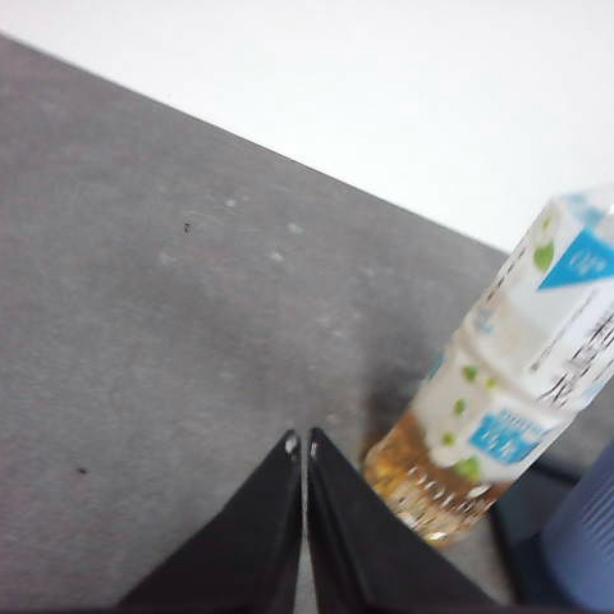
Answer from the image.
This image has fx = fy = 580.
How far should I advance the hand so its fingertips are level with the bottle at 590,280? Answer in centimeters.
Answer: about 10.2 cm
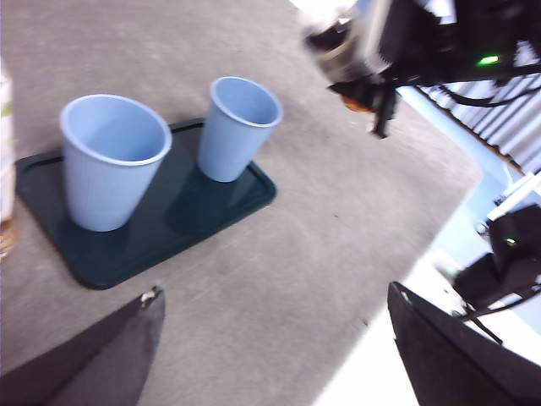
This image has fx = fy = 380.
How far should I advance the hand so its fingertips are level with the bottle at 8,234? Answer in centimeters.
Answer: about 17.4 cm
